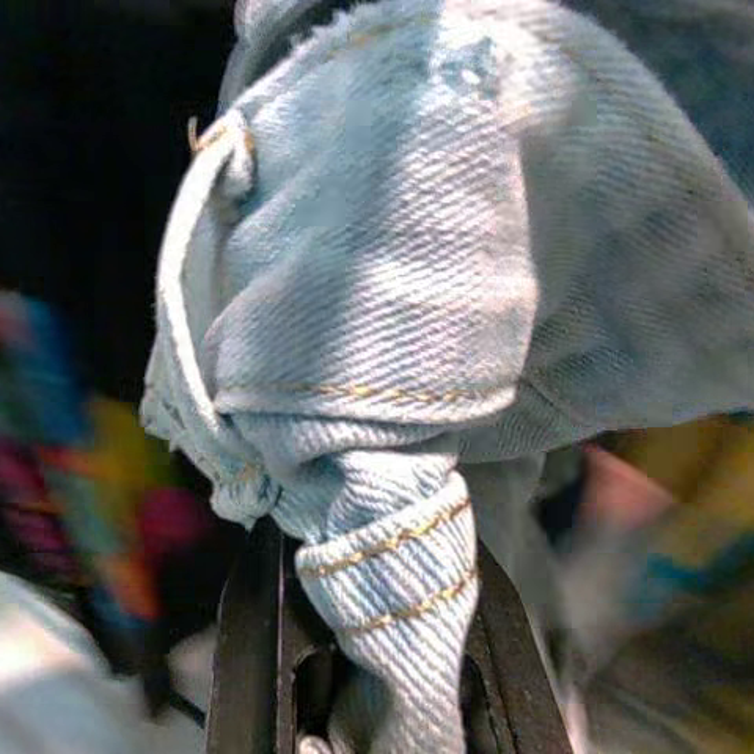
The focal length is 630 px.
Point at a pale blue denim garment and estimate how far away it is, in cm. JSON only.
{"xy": [421, 314], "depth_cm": 6.1}
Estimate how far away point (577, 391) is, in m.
0.093
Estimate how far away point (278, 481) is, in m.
0.071
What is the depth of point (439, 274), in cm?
6.1
